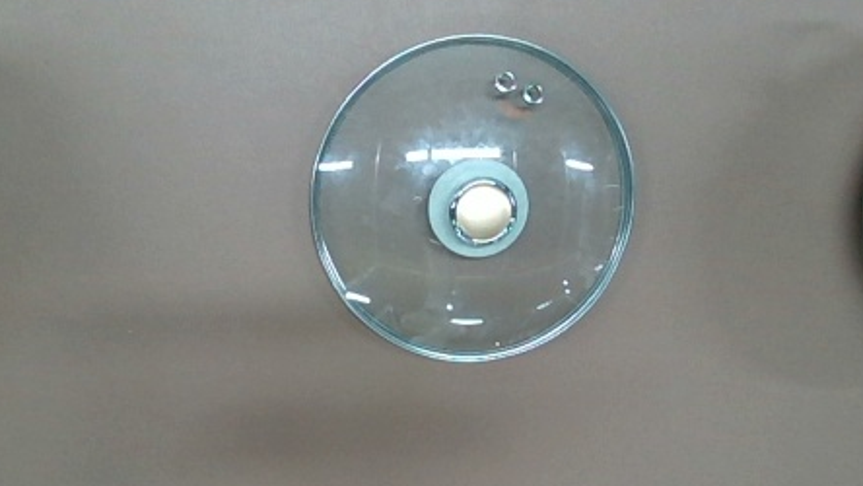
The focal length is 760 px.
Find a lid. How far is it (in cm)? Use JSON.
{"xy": [471, 191], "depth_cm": 52.2}
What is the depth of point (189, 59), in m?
0.528
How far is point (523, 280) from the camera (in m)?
0.573
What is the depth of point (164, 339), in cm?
58.0
